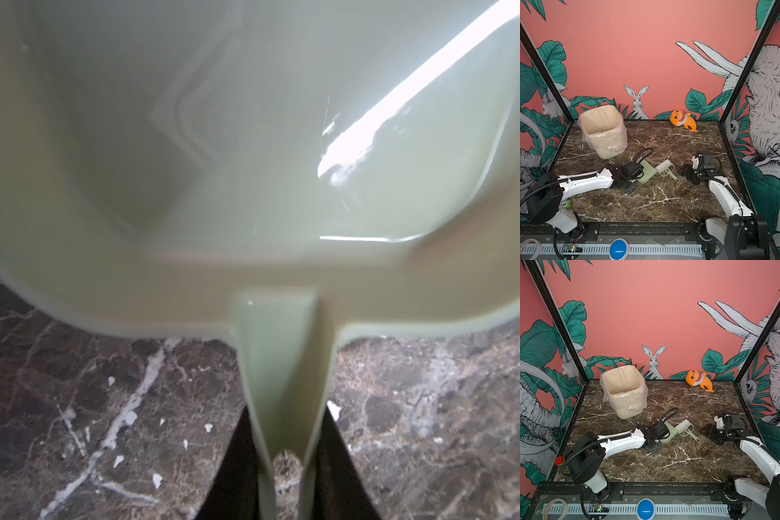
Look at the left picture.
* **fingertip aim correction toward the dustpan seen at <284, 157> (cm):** right by 0.1; up by 6.9
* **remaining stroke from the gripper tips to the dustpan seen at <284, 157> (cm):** 4.8
